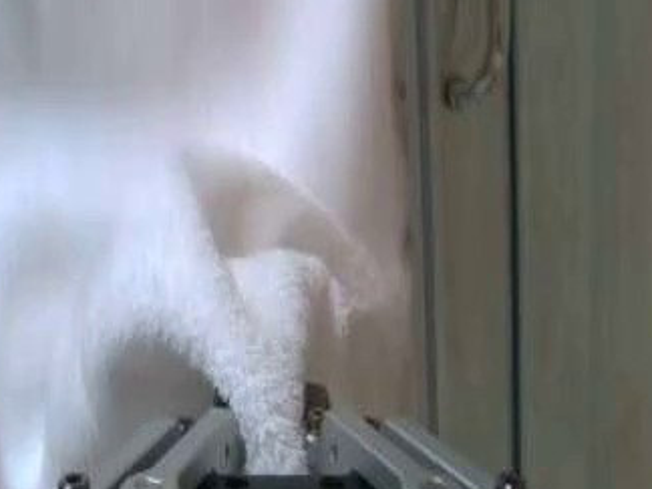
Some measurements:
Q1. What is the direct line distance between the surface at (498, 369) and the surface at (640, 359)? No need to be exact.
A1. 42 centimeters

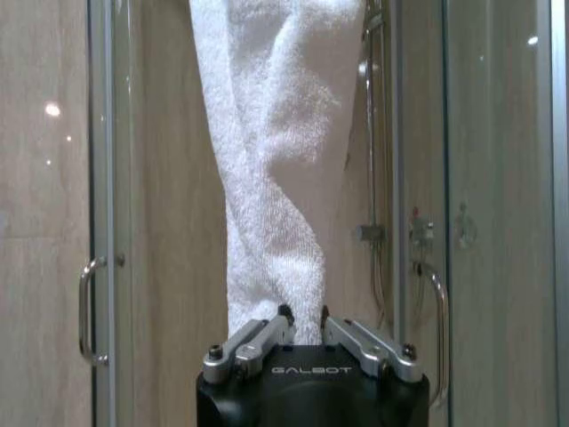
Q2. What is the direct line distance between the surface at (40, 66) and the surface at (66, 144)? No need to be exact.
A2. 18 centimeters

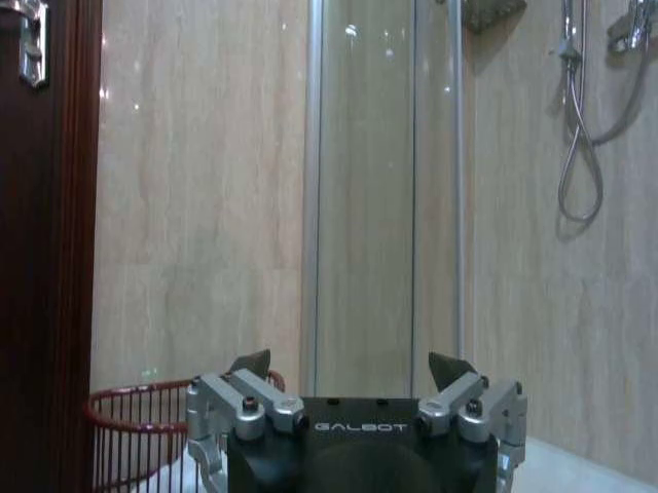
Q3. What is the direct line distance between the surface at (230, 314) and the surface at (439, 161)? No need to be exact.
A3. 57 centimeters

